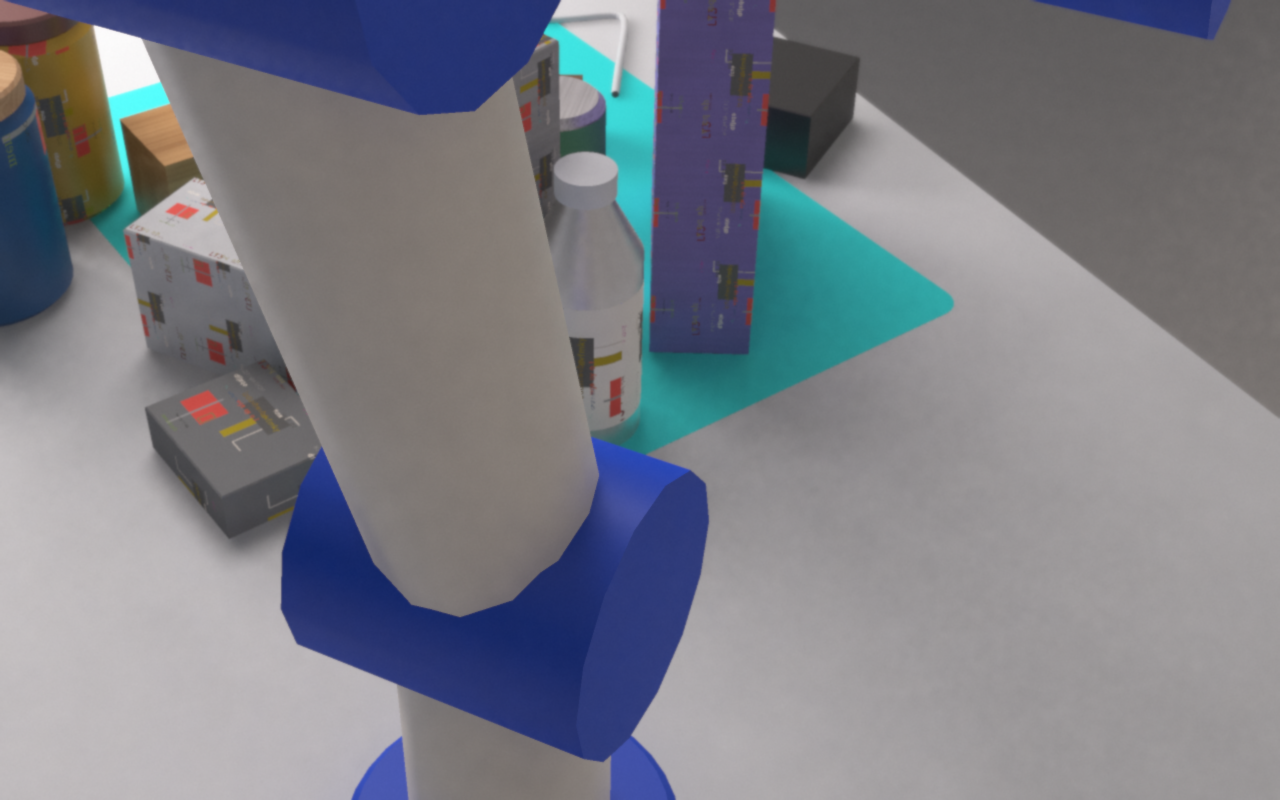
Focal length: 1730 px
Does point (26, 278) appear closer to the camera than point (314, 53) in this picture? no
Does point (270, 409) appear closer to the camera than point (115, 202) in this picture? yes
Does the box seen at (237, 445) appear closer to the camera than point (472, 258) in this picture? no
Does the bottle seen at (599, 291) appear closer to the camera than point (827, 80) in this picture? yes
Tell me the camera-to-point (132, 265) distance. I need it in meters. 0.906 meters
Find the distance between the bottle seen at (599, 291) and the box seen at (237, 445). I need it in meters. 0.192 meters
